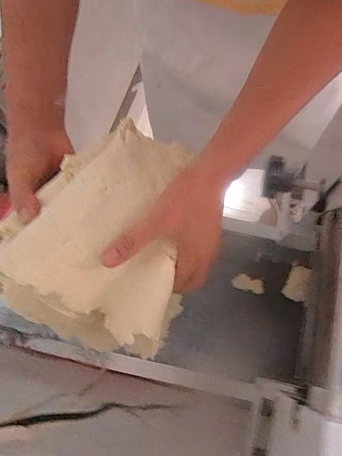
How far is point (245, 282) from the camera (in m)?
0.75
